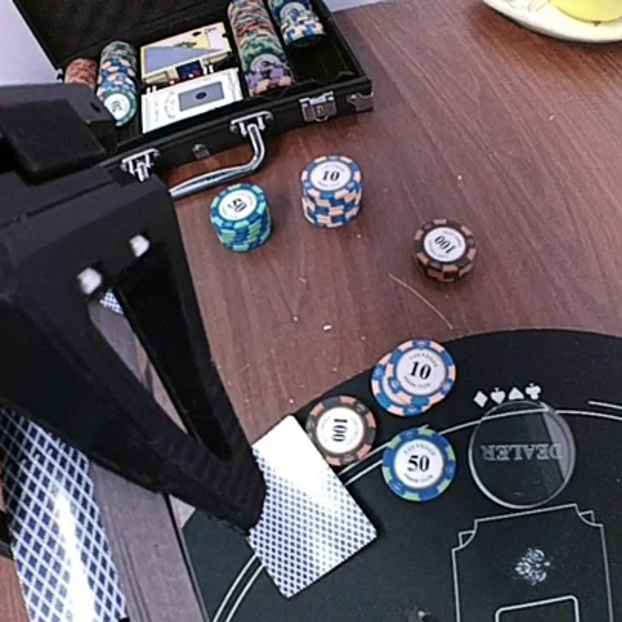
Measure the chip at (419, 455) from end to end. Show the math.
Physical span ≈ 4.0 cm
Edges: (419, 427), (419, 501)
Apparent span = 501 − 427 = 74 px
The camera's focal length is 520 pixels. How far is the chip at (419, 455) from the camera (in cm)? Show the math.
Distance from the camera = focal length × physical span / apparent span = 520 × 4.0 / 74 = 28.1 cm
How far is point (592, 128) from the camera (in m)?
0.336
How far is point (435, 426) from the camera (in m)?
0.282
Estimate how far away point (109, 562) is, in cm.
9.8
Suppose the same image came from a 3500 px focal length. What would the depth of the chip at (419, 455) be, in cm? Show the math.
Distance from the camera = focal length × physical span / apparent span = 3500 × 4.0 / 74 = 189.2 cm
